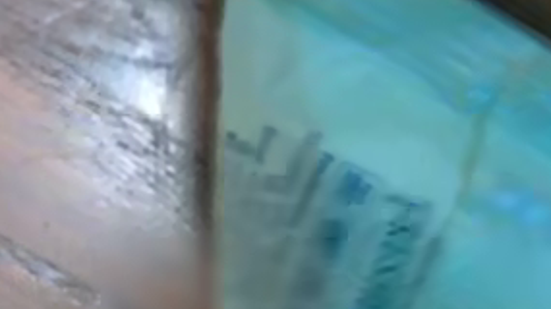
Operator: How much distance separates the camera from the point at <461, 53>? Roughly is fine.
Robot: 7 cm.
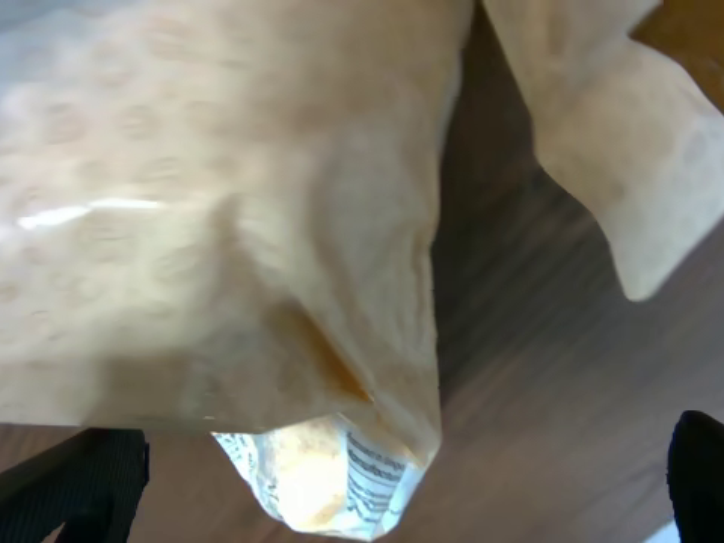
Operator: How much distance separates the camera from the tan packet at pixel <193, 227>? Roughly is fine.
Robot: 8 cm.
